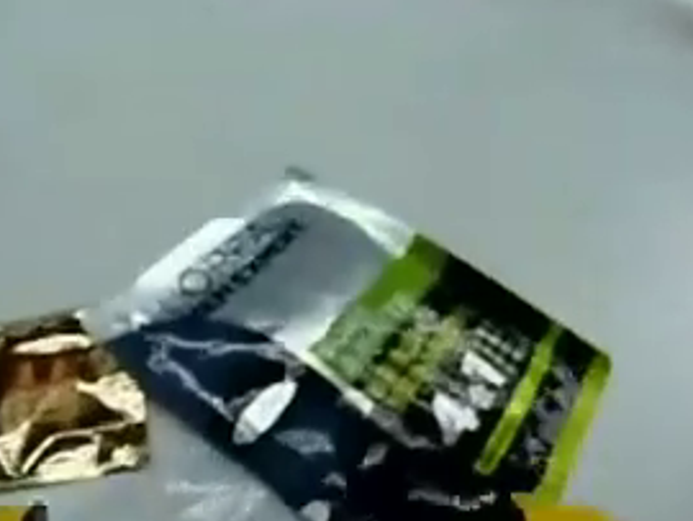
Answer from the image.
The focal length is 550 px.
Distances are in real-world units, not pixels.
How far would I have to move to get from the point at <281, 381> to the point at <542, 347> in a straight line? Round it.
The distance is about 10 cm.
Is it the point at <281, 381> or the point at <509, 229> that's farther from the camera?
That's the point at <509, 229>.
What's the z-distance of the point at <88, 109> from the camera? Round it.
26 cm, roughly.
Along the viewing direction, how far away is the point at <186, 150>? Round it.
That's 25 cm.
Let me know whether the point at <309, 368> is farther from the camera than 40 cm.
no
Which would the camera see as farther away: the point at <542, 347> or the point at <50, 16>?
The point at <50, 16> is further away.
Not the pixel distance, the real one: how far is the point at <309, 368> from the point at <50, 16>? Round it.
Roughly 35 cm in a straight line.
